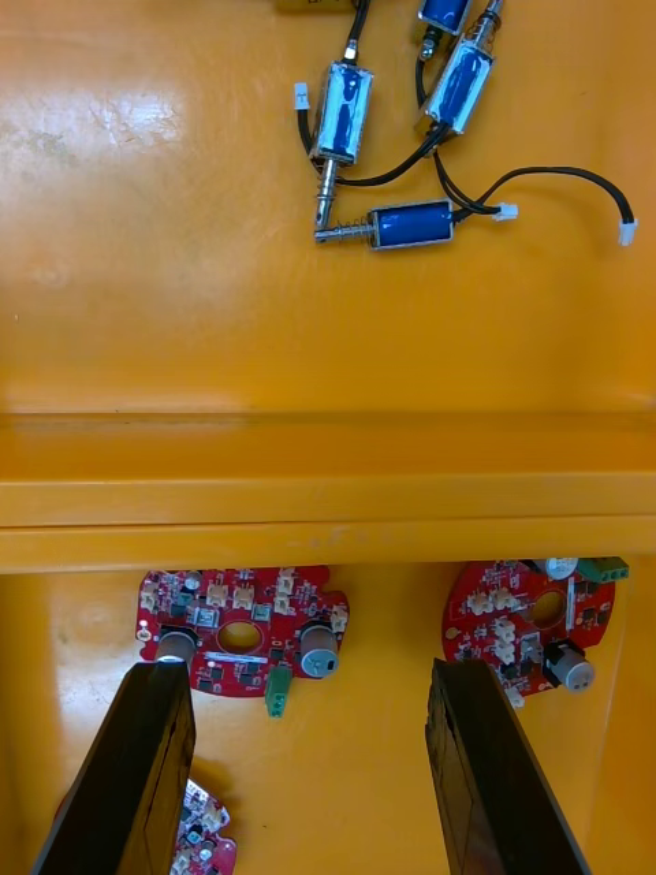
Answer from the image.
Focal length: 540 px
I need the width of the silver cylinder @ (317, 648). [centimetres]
1.5 cm.

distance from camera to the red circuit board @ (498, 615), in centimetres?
24.0 cm.

